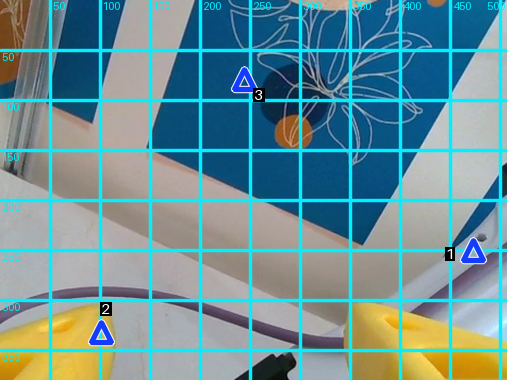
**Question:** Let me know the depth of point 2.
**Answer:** approx. 0.086 metres

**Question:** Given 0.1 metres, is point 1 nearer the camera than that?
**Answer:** no

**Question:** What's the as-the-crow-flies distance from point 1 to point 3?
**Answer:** approx. 0.495 metres

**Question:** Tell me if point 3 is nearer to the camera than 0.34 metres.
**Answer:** no

